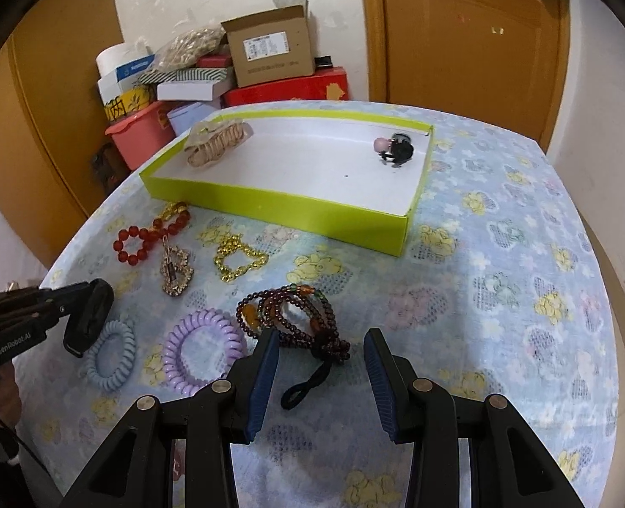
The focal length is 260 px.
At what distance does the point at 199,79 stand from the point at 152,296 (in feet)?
2.502

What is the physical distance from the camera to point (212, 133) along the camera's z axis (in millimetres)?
263

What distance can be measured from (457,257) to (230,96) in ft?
2.752

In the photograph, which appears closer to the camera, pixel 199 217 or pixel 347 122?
pixel 199 217

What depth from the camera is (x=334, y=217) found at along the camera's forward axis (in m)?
0.156

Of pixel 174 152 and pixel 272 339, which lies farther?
pixel 174 152

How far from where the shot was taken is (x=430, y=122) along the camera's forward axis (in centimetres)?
29.3

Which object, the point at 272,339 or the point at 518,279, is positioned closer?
the point at 272,339

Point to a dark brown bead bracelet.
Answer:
[292,315]

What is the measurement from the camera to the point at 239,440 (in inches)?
2.36

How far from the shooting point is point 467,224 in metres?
0.168

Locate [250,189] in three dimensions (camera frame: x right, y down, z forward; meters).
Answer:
(-0.042, -0.044, 0.170)

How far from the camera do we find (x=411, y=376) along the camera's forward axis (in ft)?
0.256

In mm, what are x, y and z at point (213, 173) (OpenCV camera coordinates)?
(-107, -88, 258)

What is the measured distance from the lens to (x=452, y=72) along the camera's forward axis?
0.679m

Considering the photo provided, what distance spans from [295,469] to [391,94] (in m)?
1.033

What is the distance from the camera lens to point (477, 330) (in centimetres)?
11.7

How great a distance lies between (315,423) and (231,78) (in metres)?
0.899
